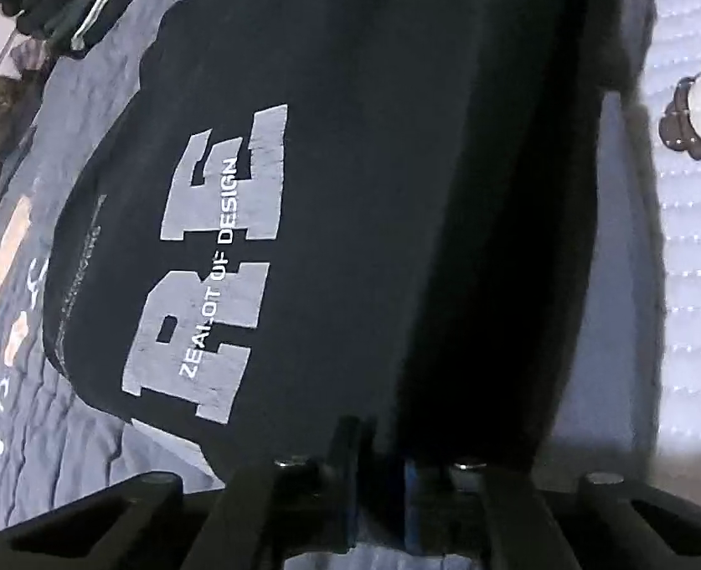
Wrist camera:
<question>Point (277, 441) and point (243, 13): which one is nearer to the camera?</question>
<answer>point (277, 441)</answer>
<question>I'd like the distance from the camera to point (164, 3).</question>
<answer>0.57 meters</answer>
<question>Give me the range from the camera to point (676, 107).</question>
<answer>0.15 meters</answer>
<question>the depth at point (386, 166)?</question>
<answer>0.18 meters</answer>
